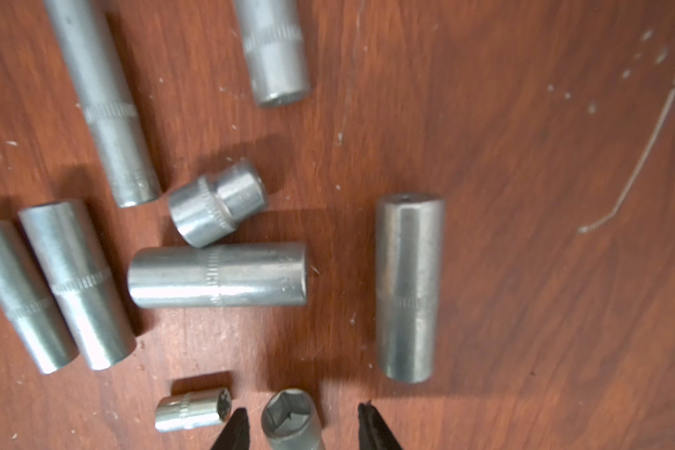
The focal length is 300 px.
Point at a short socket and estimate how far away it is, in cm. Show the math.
Location: (295, 435)
Edges: (269, 445), (321, 425)
Size in the image = sqrt((321 - 269)^2 + (445 - 425)^2) = 56 px
Actual size: about 1.7 cm
Distance = focal length * actual size / size in the image = 300 * 1.7 / 56 = 9.1 cm
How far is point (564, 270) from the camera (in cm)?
8.4
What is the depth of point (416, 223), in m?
0.068
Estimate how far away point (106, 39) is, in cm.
6.9
